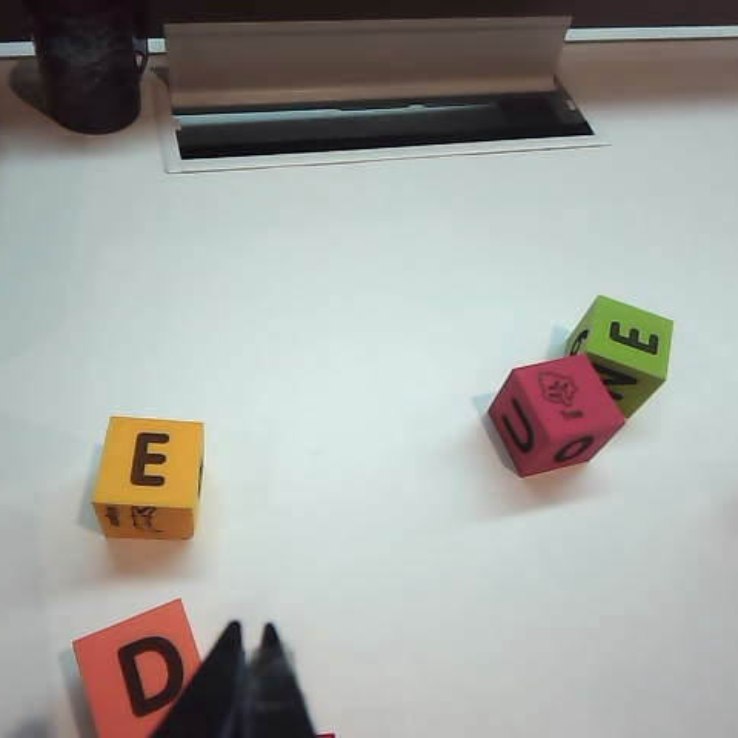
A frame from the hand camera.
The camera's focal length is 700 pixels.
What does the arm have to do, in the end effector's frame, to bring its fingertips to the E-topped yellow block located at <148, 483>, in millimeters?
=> 80 millimetres to the left, 145 millimetres down, 220 millimetres forward
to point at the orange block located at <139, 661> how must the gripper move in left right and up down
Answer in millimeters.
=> 71 millimetres to the left, 184 millimetres down
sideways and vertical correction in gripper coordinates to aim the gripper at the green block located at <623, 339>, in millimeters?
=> 201 millimetres to the right, 119 millimetres down
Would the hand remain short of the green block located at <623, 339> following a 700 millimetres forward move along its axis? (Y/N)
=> N
